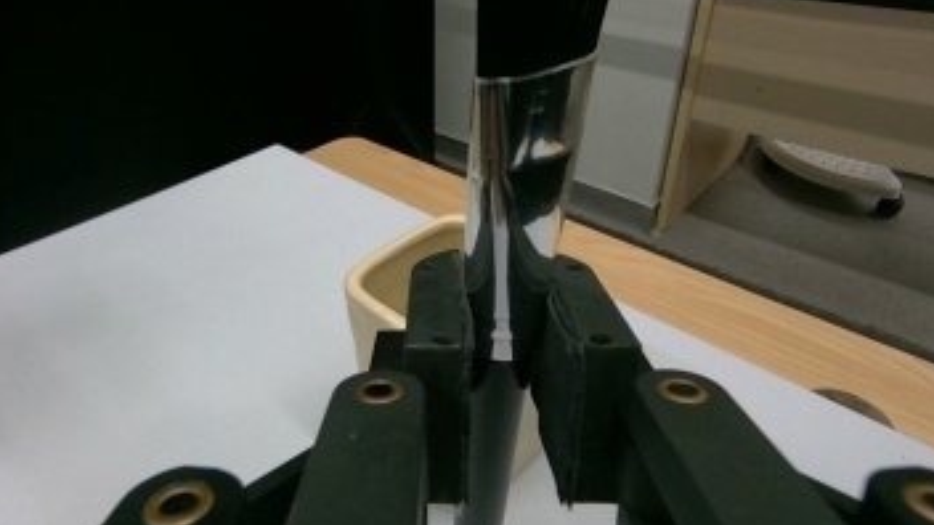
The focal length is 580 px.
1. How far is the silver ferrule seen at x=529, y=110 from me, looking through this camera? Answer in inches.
2.6 inches
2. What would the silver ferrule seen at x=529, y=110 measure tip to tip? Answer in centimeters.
3.7 centimeters
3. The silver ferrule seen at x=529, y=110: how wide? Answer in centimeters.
1.1 centimeters
